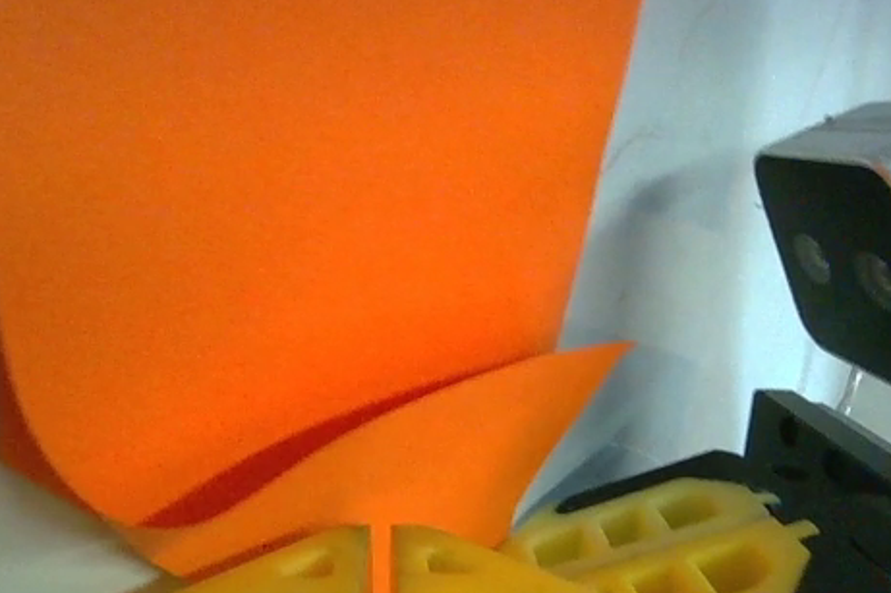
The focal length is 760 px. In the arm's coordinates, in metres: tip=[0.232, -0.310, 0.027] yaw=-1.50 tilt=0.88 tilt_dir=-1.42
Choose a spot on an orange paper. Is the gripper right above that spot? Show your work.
Orange paper: pixel (310, 109)
Spot straight below the gripper: (318, 527)
Error right in the image ≈ 0.002 m
Error up in the image ≈ 0.054 m
Image right, in the arm's axes = (cos(yaw), sin(yaw)) = (cos(-1.50), sin(-1.50)) = (0.071, -0.997)
Image up, in the arm's axes = (-sin(yaw), cos(yaw)) = (0.997, 0.071)
Move = error right × image right + error up × image up = 0.002 × (0.071, -0.997) + 0.054 × (0.997, 0.071) = (0.054, 0.002) m
Goal = tip + move = (0.232, -0.310) + (0.054, 0.002) = (0.286, -0.308) m
Length of the move = √(0.054² + 0.002²) = 0.054 m
Lined up (within 0.02 m)? 0.054 ≥ 0.02, so no
